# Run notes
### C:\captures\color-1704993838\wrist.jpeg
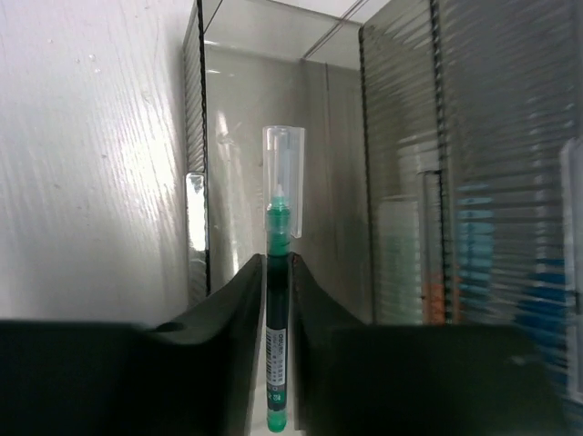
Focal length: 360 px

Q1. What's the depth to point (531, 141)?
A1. about 105 millimetres

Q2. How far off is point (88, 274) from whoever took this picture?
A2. about 186 millimetres

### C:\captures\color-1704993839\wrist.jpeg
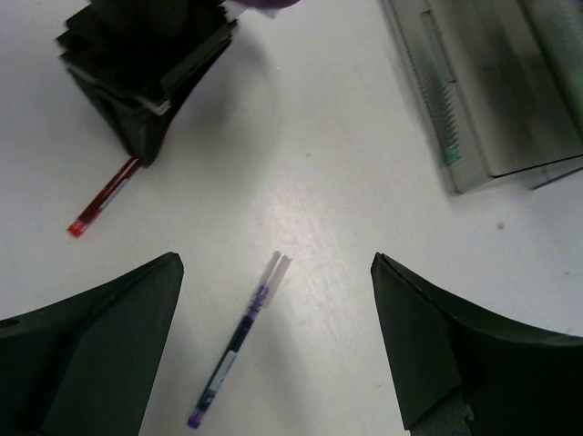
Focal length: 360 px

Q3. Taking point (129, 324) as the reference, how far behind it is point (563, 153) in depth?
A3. about 205 millimetres

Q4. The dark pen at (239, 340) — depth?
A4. about 269 millimetres

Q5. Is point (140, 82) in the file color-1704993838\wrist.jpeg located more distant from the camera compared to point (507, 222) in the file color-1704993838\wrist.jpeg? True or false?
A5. true

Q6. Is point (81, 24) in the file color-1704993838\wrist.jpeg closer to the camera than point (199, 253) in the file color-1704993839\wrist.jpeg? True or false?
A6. true

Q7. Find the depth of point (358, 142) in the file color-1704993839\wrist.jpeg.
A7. about 325 millimetres

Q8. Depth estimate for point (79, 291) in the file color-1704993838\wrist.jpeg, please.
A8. about 184 millimetres

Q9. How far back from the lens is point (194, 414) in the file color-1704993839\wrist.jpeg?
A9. about 255 millimetres

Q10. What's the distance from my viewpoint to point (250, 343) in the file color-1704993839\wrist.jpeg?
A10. about 274 millimetres

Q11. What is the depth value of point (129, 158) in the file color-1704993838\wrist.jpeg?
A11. about 194 millimetres

